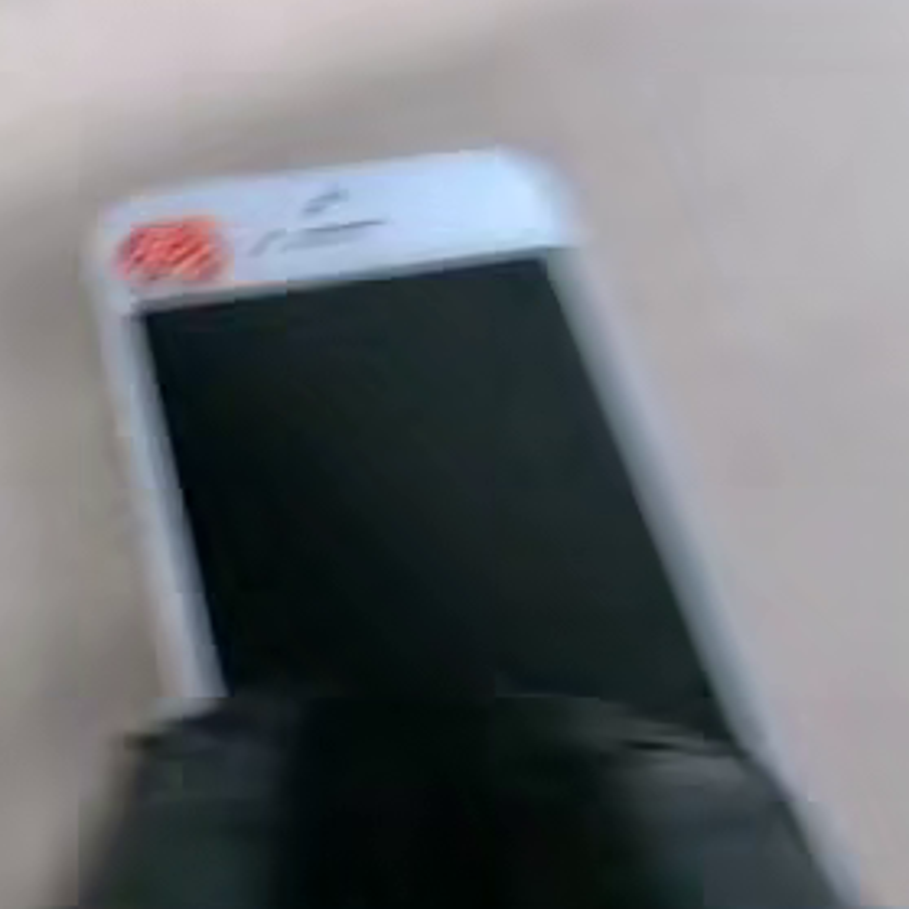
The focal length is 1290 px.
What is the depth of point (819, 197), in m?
0.151
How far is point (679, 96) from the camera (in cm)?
15.9
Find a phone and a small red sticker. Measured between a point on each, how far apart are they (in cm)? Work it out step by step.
Phone: at (340, 317), depth: about 13.7 cm
Small red sticker: at (167, 252), depth: about 14.1 cm
Difference across the image: about 2.0 cm
Depth difference = 14.1 - 13.7 = 0.4 cm
Distance = sqrt(difference across the image^2 + depth difference^2) = sqrt(2.0^2 + 0.4^2) = 2.0 cm
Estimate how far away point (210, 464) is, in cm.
12.8
